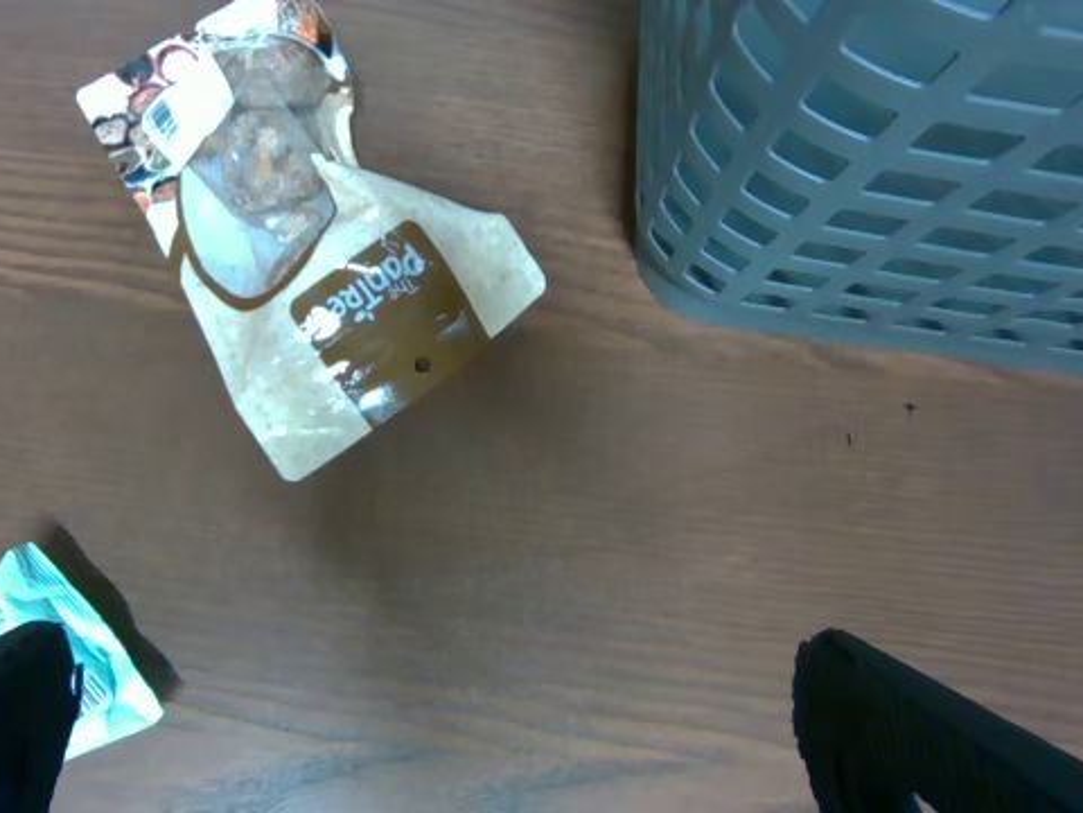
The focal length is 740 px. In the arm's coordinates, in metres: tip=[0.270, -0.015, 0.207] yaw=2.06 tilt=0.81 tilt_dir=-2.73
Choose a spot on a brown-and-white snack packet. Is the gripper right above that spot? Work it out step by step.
Brown-and-white snack packet: pixel (355, 281)
Spot straight below the gripper: (391, 674)
Gap right in the image: about -0.021 m
Gap up in the image: about 0.158 m
Image right, in the arm's axes = (cos(yaw), sin(yaw)) = (cos(2.06), sin(2.06)) = (-0.470, 0.883)
Image up, in the arm's axes = (-sin(yaw), cos(yaw)) = (-0.883, -0.470)
Move = gap right * image right + gap up * image up = -0.021 * (-0.470, 0.883) + 0.158 * (-0.883, -0.470) = (-0.130, -0.093) m
Target = tip + move = (0.270, -0.015) + (-0.130, -0.093) = (0.140, -0.108) m
Distance to move = sqrt((-0.130)^2 + (-0.093)^2) = 0.160 m
Lined up (within 0.02 m)? 0.160 >= 0.02, so no
